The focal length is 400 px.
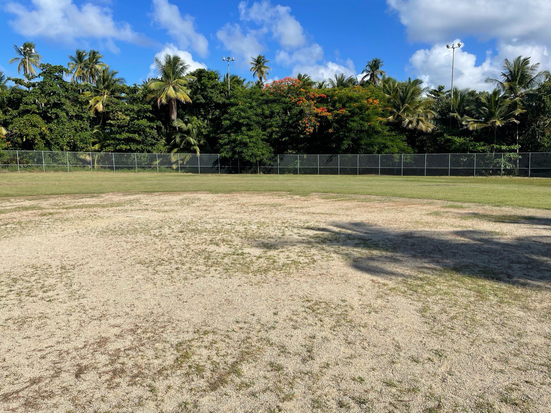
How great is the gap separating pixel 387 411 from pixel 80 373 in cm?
180

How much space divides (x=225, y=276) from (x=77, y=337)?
174 centimetres

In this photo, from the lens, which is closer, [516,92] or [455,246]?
[455,246]

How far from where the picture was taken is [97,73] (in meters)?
48.0

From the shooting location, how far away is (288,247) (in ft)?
19.3

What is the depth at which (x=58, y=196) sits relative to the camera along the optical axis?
46.3 ft

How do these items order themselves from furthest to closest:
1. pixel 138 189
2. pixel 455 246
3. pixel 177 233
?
pixel 138 189 → pixel 177 233 → pixel 455 246

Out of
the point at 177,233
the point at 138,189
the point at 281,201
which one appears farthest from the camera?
the point at 138,189

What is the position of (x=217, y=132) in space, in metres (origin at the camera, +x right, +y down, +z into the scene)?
(-5.90, -7.55, 40.97)

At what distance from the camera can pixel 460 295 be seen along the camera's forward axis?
148 inches

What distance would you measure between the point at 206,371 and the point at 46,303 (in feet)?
6.38

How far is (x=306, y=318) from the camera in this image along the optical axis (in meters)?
3.26

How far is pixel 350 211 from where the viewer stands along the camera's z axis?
9929 mm

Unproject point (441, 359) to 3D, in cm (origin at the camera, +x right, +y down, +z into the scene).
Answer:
(106, 98, 258)

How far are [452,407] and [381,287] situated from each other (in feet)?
6.34

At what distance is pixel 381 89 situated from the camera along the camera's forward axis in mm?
40649

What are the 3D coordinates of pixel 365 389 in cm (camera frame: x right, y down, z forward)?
(51, 103, 227)

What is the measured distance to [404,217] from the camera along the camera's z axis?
8.83 metres

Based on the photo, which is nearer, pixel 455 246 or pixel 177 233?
pixel 455 246

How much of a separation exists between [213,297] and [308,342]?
1225mm

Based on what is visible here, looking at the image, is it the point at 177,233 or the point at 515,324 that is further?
the point at 177,233

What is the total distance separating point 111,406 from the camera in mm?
2137

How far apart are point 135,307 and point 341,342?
181cm
